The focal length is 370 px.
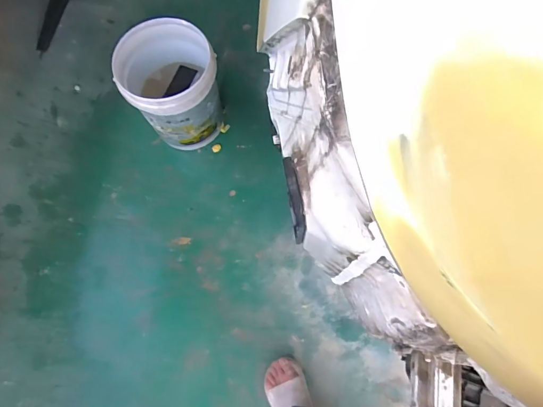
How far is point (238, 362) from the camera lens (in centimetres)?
112.2

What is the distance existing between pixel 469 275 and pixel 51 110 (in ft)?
5.336

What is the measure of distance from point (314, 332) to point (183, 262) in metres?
0.474

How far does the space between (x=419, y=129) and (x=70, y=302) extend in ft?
4.292

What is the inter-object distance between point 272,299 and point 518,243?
103.5 centimetres

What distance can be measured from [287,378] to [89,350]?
0.616 m

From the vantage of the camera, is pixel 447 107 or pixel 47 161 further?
pixel 47 161

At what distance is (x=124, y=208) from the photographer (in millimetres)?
1327

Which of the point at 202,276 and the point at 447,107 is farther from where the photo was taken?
the point at 202,276

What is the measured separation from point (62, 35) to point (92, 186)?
616mm

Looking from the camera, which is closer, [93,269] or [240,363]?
[240,363]

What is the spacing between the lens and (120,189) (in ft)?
4.363

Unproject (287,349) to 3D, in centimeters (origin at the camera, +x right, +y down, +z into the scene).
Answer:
(4.8, 44.5, 111.4)

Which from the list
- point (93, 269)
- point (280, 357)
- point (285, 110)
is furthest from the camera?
point (93, 269)

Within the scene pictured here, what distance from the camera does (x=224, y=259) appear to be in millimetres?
1227

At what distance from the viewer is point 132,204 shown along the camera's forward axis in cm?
132.7

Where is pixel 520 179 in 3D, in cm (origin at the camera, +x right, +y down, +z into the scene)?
(13.2, -1.3, 19.4)

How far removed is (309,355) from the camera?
43.57 inches

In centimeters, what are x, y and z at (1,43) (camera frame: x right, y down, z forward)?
(-106.7, -63.1, 144.9)

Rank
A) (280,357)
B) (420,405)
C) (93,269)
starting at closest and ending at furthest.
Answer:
(420,405) → (280,357) → (93,269)

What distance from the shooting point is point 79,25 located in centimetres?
145.4

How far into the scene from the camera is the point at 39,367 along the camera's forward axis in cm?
111.5

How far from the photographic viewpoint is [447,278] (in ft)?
0.661
